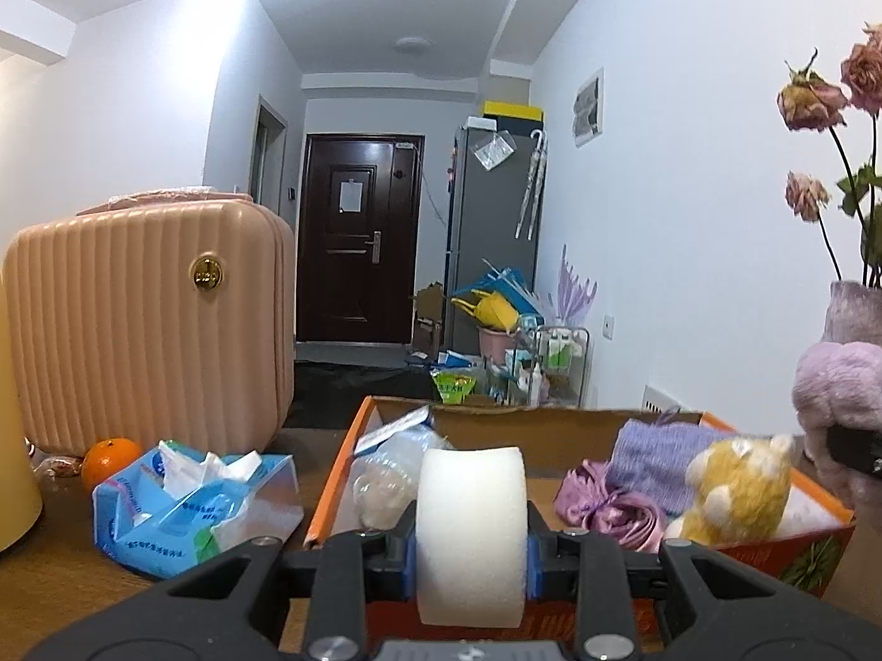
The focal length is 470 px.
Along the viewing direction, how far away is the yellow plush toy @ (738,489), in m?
0.205 m
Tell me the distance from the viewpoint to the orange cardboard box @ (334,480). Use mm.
249 mm
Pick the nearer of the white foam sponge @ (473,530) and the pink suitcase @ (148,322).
The white foam sponge
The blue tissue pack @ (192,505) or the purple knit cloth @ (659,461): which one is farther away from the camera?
The purple knit cloth
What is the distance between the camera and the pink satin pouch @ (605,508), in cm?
30.6 cm
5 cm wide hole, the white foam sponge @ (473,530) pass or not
Yes
